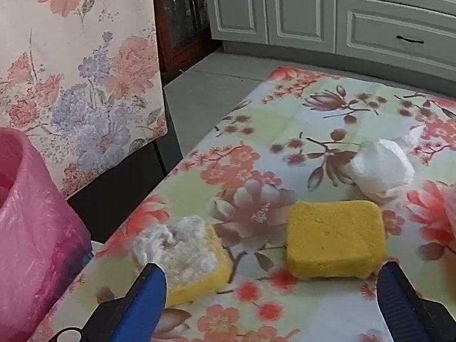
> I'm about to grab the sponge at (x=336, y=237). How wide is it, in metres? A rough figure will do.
Approximately 0.07 m
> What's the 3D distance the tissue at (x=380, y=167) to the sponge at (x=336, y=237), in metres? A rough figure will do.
Approximately 0.07 m
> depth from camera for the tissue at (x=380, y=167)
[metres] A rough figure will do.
Approximately 0.26 m
